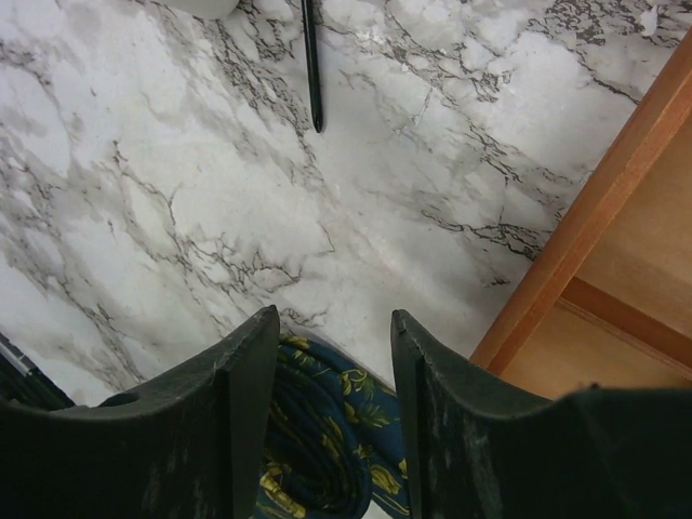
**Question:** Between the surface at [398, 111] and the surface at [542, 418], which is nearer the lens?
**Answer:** surface at [542, 418]

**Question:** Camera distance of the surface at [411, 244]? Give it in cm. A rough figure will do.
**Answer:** 21

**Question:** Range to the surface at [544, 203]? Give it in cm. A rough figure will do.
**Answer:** 18

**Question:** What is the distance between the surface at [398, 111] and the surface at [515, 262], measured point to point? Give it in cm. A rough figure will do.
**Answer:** 9

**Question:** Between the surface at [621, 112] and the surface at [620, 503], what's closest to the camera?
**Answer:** surface at [620, 503]

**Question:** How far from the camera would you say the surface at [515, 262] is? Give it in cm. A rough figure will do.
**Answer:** 19

